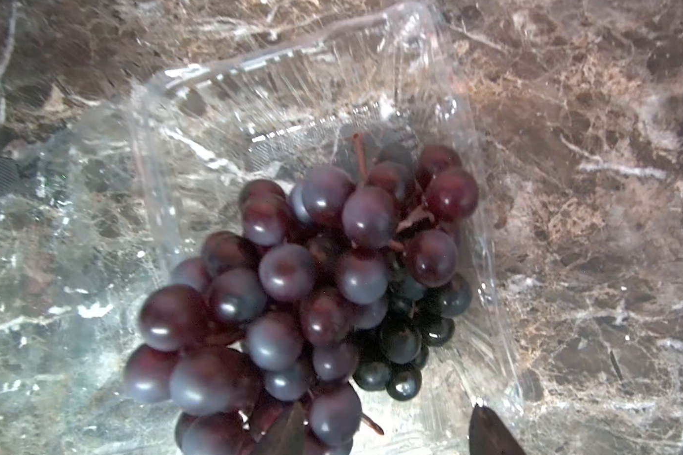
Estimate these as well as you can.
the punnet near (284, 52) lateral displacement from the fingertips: left: 6.0cm
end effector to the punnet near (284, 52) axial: 15.7cm
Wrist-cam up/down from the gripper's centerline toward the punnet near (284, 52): up
